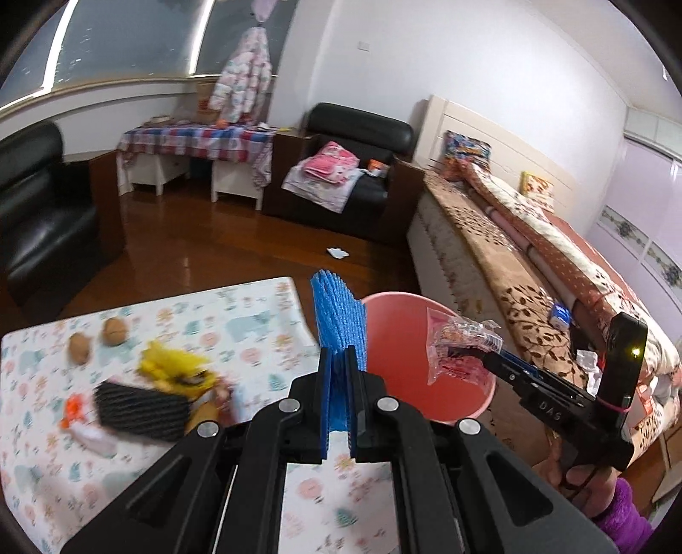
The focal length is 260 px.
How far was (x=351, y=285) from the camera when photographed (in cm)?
127.1

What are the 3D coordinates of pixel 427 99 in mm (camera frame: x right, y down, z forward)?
(707, -1505, 1607)

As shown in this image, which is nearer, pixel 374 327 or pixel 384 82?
pixel 374 327

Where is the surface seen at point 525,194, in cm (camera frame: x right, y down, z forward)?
(154.7, -77.4, 166.7)

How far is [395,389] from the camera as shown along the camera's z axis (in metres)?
0.478

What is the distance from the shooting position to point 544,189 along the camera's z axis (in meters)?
1.604

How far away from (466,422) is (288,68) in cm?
228.1

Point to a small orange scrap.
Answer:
(75, 409)

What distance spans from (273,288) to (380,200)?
125.0cm

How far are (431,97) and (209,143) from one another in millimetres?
1632

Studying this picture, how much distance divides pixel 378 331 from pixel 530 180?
218.0 cm

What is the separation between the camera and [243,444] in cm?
6.1

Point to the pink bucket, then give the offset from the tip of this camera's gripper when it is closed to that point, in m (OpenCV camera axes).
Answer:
[399, 324], offset (0.101, 0.024, 0.295)

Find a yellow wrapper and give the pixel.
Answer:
(171,362)

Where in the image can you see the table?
(47,426)

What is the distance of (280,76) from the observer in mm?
1519

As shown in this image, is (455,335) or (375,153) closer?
(455,335)

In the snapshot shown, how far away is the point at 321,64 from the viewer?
1516mm

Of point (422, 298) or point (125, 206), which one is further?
point (125, 206)

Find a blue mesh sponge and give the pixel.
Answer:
(339,315)

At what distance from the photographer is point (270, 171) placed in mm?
1438

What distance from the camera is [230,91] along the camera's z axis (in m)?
1.286
